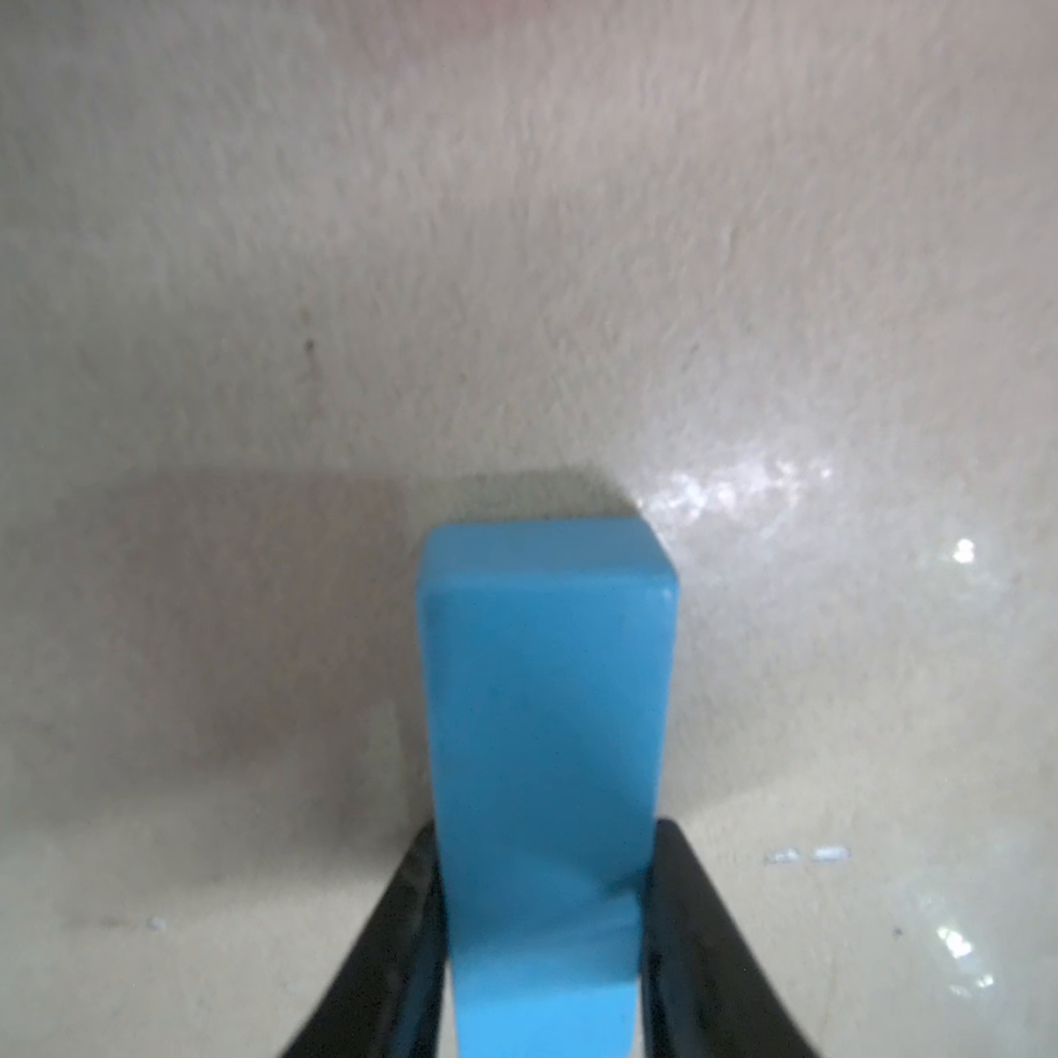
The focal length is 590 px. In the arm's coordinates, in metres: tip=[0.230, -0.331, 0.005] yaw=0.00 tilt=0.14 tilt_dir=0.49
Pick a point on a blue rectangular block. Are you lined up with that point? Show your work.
Blue rectangular block: pixel (541, 600)
Where the gripper would land: (562, 850)
Offset right in the picture ~ -0.003 m
Offset up in the picture ~ 0.050 m
Picture right, in the arm's axes = (cos(yaw), sin(yaw)) = (cos(0.00), sin(0.00)) = (1.000, 0.000)
Picture up, in the arm's axes = (-sin(yaw), cos(yaw)) = (0.000, 1.000)
Move = offset right * picture right + offset up * picture up = -0.003 * (1.000, 0.000) + 0.050 * (0.000, 1.000) = (-0.003, 0.050) m
New position = tip + move = (0.230, -0.331) + (-0.003, 0.050) = (0.227, -0.281) m
Length of the move = sqrt((-0.003)**2 + 0.050**2) = 0.050 m
Lined up (within 0.02 m)? 0.050 >= 0.02, so no
